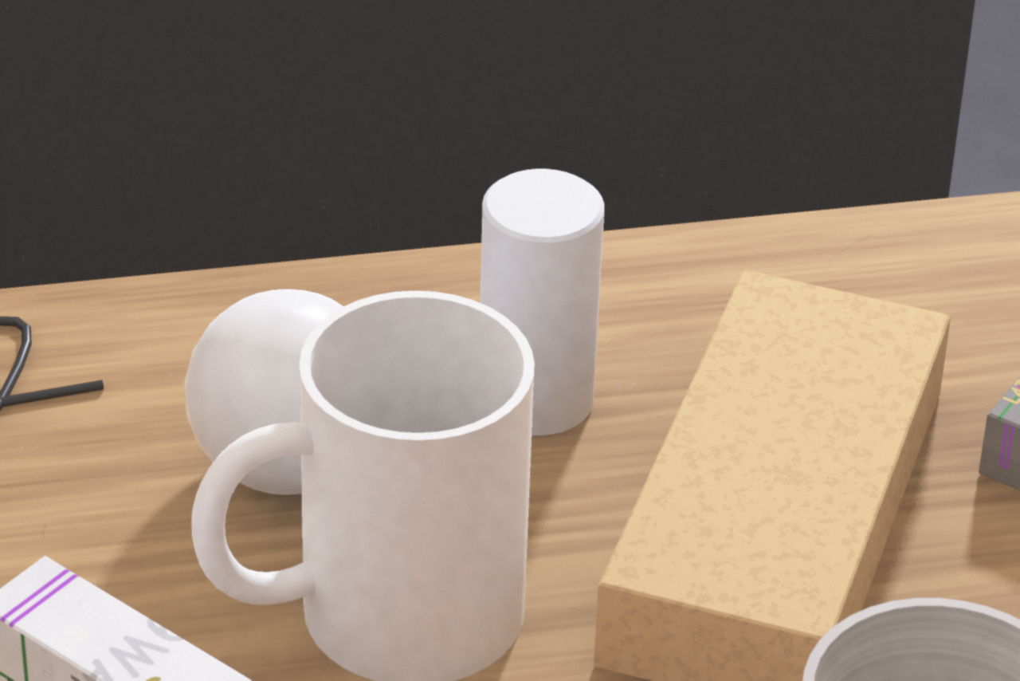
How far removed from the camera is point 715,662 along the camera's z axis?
1015 millimetres

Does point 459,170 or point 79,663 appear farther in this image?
point 459,170

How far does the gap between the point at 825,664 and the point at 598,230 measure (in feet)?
0.736

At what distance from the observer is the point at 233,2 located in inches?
60.10

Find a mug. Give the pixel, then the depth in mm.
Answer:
(395, 500), 977 mm

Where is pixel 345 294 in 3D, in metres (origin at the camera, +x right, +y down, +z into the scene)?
(-0.058, -0.016, 1.176)

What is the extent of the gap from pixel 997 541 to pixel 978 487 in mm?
26

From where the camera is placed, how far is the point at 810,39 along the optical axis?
1.602m

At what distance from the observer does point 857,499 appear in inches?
41.08

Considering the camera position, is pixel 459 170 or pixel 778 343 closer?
pixel 778 343

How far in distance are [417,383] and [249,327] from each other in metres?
0.061

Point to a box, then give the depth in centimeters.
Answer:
(772, 486), 104.7 centimeters

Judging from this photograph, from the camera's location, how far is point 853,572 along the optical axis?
40.07 inches

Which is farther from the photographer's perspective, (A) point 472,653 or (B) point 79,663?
(A) point 472,653

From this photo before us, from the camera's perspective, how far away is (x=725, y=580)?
101.3 centimetres

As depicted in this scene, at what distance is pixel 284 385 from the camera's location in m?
1.048

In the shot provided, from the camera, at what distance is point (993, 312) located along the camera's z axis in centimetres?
117.7

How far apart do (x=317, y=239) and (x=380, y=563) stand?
0.640 metres

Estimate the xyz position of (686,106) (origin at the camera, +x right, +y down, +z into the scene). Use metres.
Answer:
(0.086, -0.114, 1.613)
